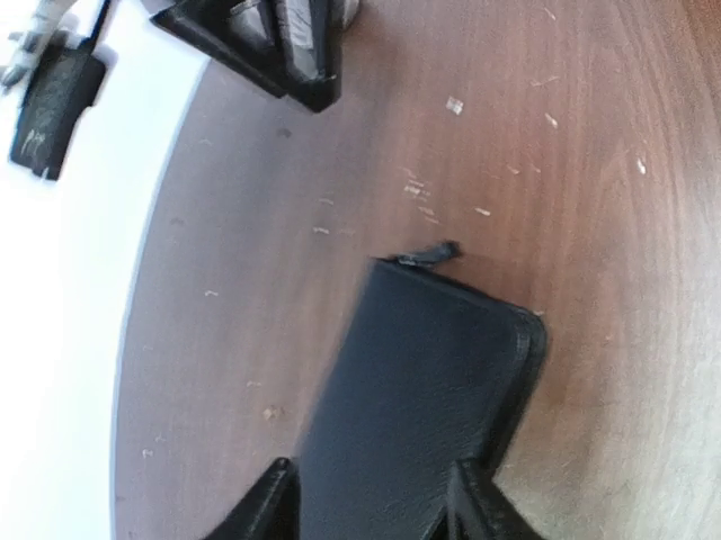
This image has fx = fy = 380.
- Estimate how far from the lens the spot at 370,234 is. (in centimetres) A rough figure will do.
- Somewhere near 24 cm.
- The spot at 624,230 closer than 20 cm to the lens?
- Yes
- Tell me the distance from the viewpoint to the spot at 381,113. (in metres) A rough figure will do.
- I'd say 0.26 m.
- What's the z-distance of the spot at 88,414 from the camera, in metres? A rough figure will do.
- 0.49 m.
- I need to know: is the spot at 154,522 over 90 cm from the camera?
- No
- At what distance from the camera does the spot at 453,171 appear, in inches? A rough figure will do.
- 8 in.
